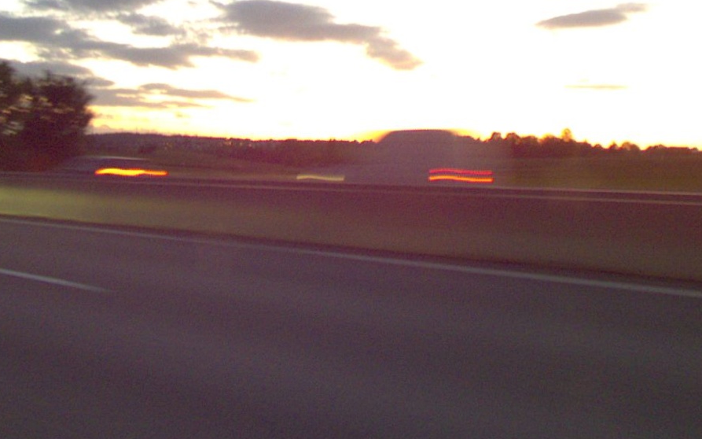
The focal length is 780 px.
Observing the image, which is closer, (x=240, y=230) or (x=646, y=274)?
(x=646, y=274)

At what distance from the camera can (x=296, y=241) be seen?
471 inches

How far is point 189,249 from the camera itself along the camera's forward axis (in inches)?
447

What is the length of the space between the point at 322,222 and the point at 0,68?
59280 millimetres

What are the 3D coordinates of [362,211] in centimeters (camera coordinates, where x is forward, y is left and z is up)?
(1148, -15, 12)

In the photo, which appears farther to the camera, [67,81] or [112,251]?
[67,81]

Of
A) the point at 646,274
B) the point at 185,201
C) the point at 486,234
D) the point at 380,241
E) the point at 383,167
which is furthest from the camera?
the point at 383,167

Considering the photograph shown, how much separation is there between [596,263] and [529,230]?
0.93m

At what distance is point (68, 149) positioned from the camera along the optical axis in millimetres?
54269

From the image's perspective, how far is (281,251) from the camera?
11181 millimetres

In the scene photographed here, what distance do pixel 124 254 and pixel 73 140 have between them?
4667 centimetres

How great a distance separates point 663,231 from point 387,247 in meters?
3.52

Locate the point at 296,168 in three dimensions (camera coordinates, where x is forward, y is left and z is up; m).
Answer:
(37.87, 2.66, 2.41)

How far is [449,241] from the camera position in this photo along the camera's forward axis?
10562 mm

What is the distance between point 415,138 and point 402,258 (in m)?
15.3

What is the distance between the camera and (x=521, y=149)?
2375 centimetres

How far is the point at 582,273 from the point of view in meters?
9.31

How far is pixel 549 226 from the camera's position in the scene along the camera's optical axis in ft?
32.4

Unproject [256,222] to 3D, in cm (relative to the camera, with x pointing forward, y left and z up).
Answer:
(1265, 153, -4)

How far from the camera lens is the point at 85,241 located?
12599 mm

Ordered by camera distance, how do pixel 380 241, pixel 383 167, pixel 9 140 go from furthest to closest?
pixel 9 140
pixel 383 167
pixel 380 241

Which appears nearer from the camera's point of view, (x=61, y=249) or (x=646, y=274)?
(x=646, y=274)

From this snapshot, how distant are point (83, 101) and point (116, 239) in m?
46.1
